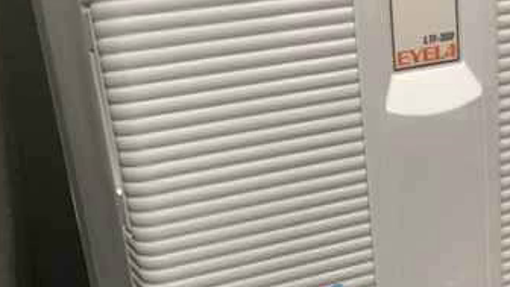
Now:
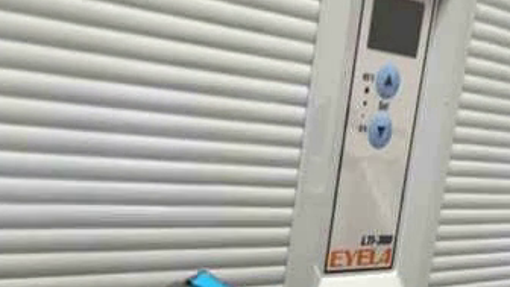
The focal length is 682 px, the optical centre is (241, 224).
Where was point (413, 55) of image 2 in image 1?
out of view
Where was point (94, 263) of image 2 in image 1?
[210, 78]
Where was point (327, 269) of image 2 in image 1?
[396, 67]
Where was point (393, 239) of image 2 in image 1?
[455, 34]
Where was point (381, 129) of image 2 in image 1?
out of view
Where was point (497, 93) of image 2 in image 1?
out of view
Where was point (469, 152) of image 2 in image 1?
out of view
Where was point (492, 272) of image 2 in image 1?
out of view
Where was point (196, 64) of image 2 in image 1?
out of view
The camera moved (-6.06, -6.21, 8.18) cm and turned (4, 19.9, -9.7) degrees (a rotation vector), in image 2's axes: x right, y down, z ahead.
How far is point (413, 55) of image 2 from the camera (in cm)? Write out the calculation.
In image 1: out of view, so can't triangulate
Estimated depth ≈ 24.3 cm
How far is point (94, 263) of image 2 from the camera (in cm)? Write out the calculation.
In image 1: (210, 78)
Lens distortion: small
Without the rotation = (210, 78) rotated by (-4, -19.9, 9.7) degrees = (-15, 94)
Shift in y = 94 − 263 = -169 px
Pixels from centre = 94 − 224 = -130 px
Depth = (focal length × move down − pixels from centre × move ahead) ÷ shift = (682 × (-6.21) − (-130) × 8.18) ÷ (-169) = (-4235.22 − (-1063.4)) ÷ (-169) = -3171.82 ÷ (-169) = 18.8 cm
